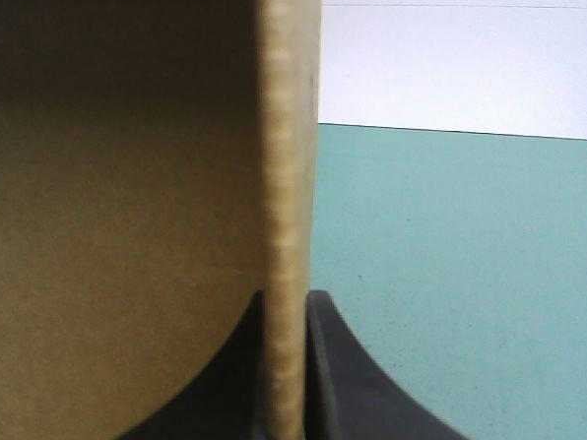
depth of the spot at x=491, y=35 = 53 centimetres
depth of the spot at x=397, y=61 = 57 centimetres
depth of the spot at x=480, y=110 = 58 centimetres
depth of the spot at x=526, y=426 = 40 centimetres
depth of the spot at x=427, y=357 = 44 centimetres
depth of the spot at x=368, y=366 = 9 centimetres
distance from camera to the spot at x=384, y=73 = 58 centimetres
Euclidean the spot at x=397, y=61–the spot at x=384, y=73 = 2 centimetres
